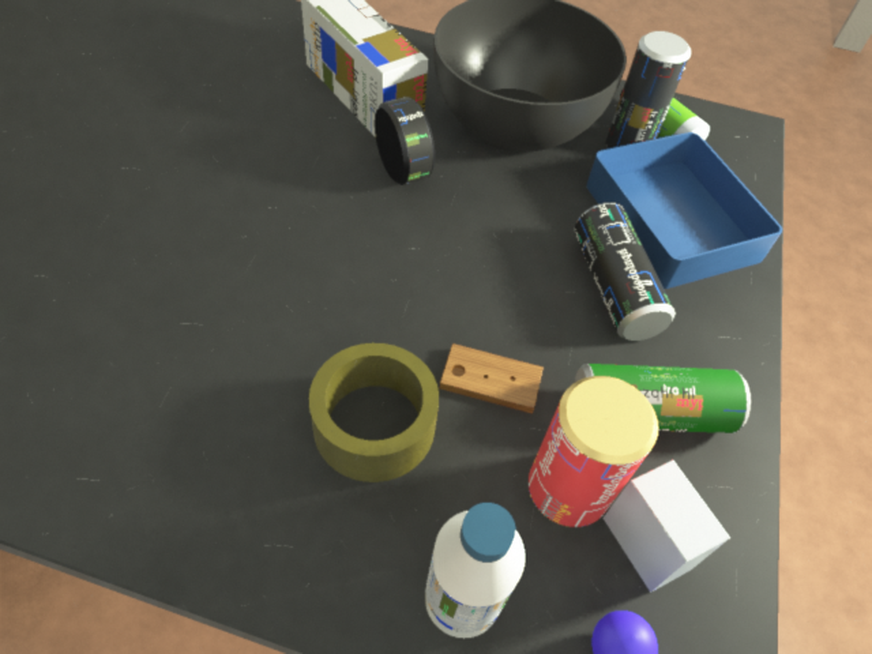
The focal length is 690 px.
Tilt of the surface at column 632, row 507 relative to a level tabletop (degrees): 90
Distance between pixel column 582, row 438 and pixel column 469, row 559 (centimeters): 11.0
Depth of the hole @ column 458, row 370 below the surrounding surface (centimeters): 0.6
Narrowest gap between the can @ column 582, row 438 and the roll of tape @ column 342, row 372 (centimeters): 8.2
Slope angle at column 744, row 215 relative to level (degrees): 90
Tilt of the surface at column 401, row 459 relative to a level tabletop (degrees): 90
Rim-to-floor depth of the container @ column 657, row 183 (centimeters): 4.1
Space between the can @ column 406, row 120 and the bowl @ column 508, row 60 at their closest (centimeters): 4.2
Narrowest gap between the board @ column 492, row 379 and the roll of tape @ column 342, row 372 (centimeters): 1.6
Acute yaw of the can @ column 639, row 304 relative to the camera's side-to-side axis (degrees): 79
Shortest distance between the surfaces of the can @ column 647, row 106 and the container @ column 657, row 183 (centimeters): 1.1
